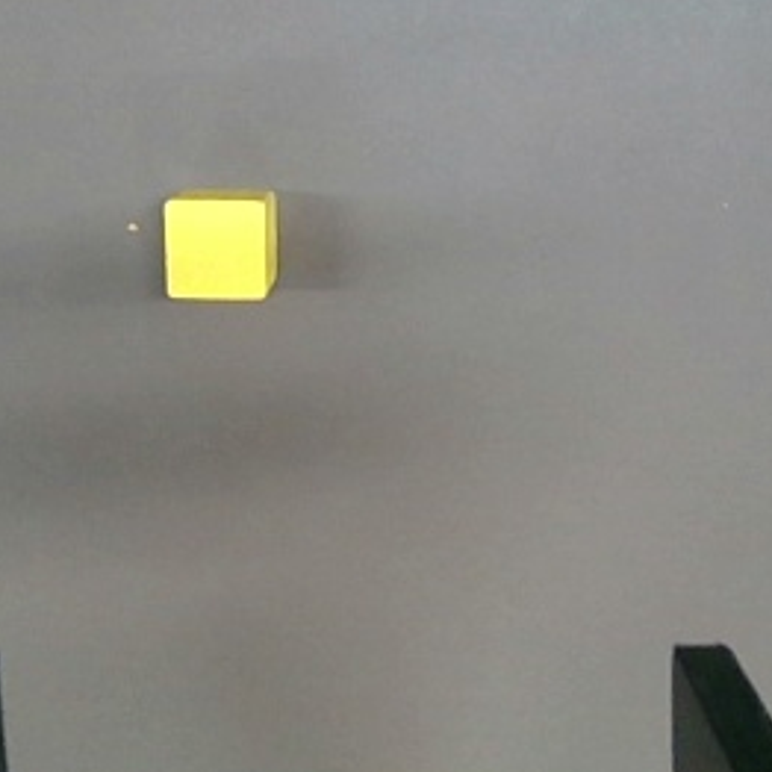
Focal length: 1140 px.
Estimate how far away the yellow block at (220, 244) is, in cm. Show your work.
Real size ≈ 5.3 cm
Endpoints: (220, 190), (220, 299)
Size in pixels = 299 − 190 = 109 px
Distance from the camera = focal length × real size / size in pixels = 1140 × 5.3 / 109 = 55.4 cm
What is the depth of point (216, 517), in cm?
63.0
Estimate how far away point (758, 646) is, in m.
0.633
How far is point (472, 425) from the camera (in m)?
0.615
